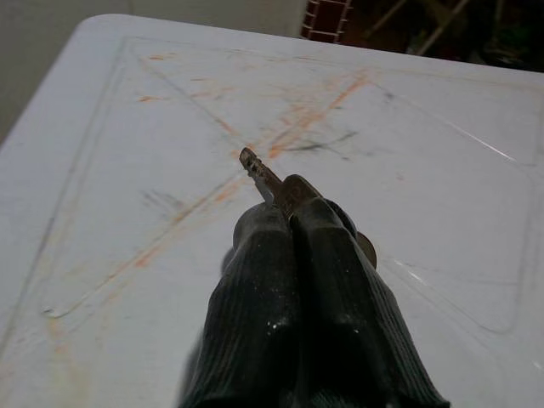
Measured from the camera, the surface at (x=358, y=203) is 0.133 m away.
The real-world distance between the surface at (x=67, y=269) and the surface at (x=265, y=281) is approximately 0.066 m.
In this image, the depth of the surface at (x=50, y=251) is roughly 0.100 m.
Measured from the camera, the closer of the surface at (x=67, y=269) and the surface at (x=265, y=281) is the surface at (x=265, y=281).
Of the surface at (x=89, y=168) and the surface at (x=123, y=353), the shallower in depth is the surface at (x=123, y=353).
